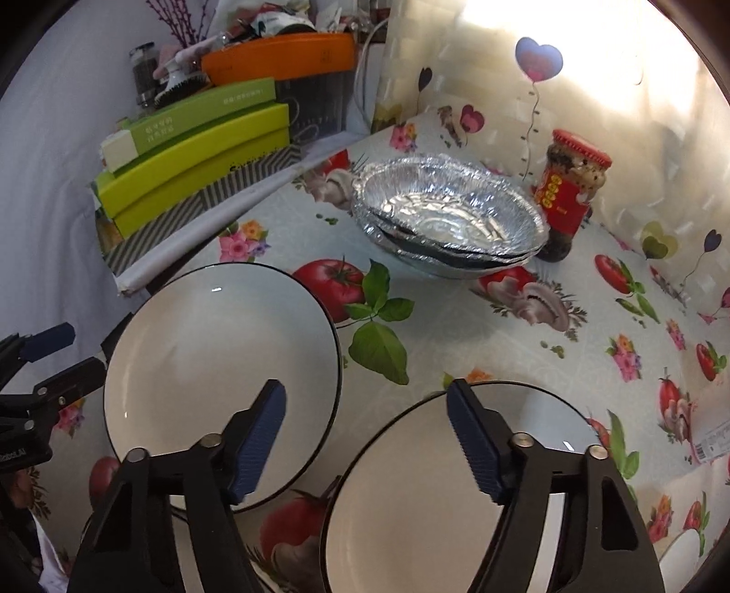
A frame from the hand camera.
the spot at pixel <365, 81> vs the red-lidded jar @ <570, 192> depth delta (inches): 8.2
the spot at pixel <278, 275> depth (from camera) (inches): 7.5
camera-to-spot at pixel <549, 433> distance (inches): 5.3
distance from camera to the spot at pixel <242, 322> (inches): 8.0
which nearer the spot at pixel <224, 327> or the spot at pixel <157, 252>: spot at pixel <224, 327>
